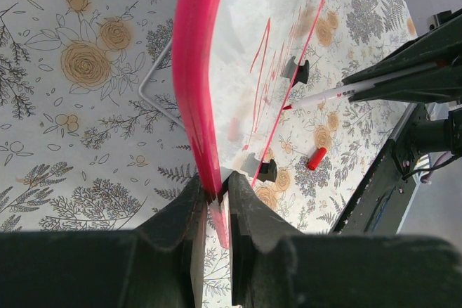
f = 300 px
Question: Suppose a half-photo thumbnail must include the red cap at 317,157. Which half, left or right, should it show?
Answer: Right

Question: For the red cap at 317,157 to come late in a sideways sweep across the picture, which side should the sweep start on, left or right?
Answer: Left

